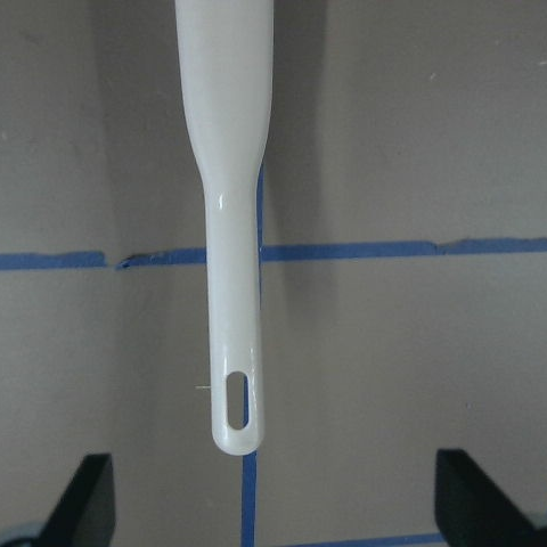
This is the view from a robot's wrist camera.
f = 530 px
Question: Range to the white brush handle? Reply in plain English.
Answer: Estimated at 20.5 cm.

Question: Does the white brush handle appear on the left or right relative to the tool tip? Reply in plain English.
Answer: I'm going with left.

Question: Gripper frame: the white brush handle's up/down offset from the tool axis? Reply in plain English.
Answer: That's 14.7 cm up, gripper frame.

